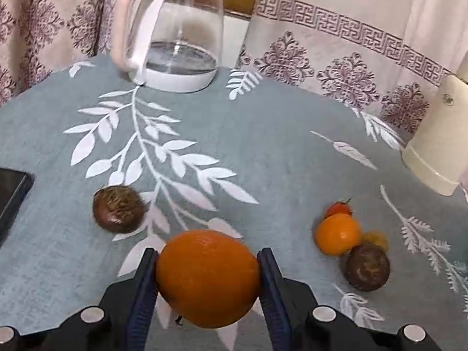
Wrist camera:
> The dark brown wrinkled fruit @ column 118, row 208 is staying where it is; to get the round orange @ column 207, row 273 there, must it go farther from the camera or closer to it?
farther
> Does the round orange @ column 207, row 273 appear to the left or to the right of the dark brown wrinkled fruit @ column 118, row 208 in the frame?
right
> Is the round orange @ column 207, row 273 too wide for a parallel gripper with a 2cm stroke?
yep
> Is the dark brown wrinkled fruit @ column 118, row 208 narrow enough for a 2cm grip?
nope
